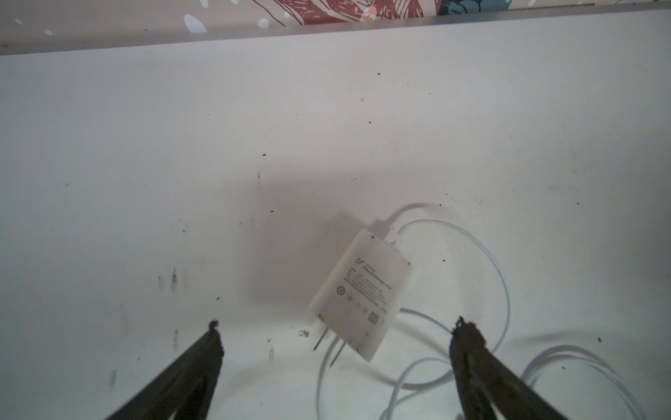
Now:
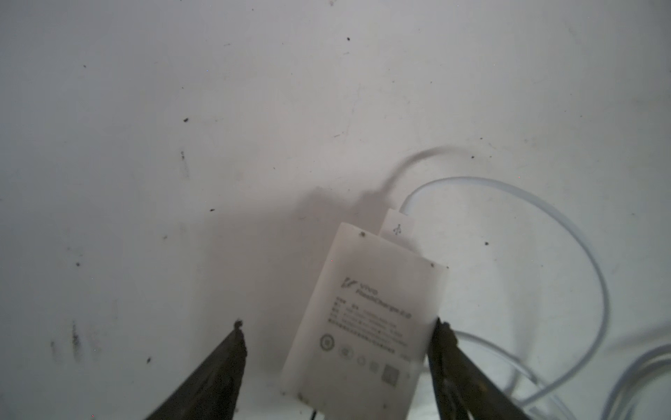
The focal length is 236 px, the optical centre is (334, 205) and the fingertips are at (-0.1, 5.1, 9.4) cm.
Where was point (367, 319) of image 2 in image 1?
[366, 284]
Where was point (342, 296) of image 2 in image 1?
[354, 267]
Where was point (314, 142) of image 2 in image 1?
[342, 181]
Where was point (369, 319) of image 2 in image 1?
[367, 284]
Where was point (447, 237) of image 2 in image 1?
[422, 253]
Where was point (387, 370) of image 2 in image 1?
[372, 315]
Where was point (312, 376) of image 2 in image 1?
[329, 306]
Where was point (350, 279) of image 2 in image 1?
[360, 260]
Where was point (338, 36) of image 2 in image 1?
[364, 119]
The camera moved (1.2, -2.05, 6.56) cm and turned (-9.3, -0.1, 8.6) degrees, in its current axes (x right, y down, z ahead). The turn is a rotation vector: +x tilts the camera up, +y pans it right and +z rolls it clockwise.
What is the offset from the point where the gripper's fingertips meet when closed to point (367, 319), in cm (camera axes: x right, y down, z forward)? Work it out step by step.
Same point in image 1: (366, 284)
Lens distortion: small
Without the rotation = (366, 284) rotated by (9.3, 0.1, -8.6) degrees = (373, 238)
Parallax in y = 238 − 319 = -81 px
Pixels from centre = 238 − 205 = 33 px
Depth = (focal length × move down − pixels from centre × move ahead) / parallax = (236 × (-2.05) − 33 × 6.56) / (-81) = (-483.8 − 216.48) / (-81) = -700.28 / (-81) = 8.6 cm
Right of the camera ≈ 1.2 cm
Down from the camera ≈ 3.9 cm
Offset = (right, down, depth) − fingertips = (1.2, 3.9, 8.6) − (-0.1, 5.1, 9.4) = (1.3, -1.2, -0.8) cm
Is that point where the fingertips would close? maybe
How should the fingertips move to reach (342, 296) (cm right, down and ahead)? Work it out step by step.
Same point in image 1: (354, 267)
Lens distortion: small
Without the rotation = (354, 267) rotated by (9.3, 0.1, -8.6) degrees = (360, 224)
Parallax in y = 224 − 296 = -72 px
Pixels from centre = 224 − 205 = 19 px
Depth = (focal length × move down − pixels from centre × move ahead) / parallax = (236 × (-2.05) − 19 × 6.56) / (-72) = (-483.8 − 124.64) / (-72) = -608.44 / (-72) = 8.5 cm
Right of the camera ≈ 0.3 cm
Down from the camera ≈ 3.1 cm
Offset = (right, down, depth) − fingertips = (0.3, 3.1, 8.5) − (-0.1, 5.1, 9.4) = (0.4, -2.0, -0.9) cm
Is that point where the fingertips would close? no
